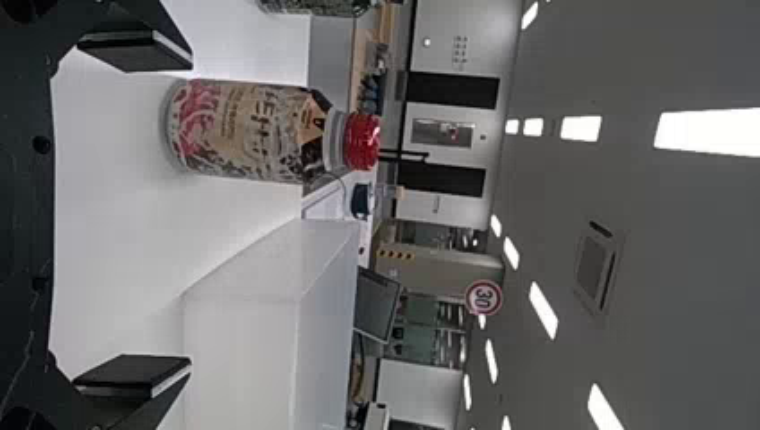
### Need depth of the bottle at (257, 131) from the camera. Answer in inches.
approximately 9.2 inches

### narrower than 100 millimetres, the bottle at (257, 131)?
yes

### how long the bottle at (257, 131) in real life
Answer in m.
approximately 0.131 metres

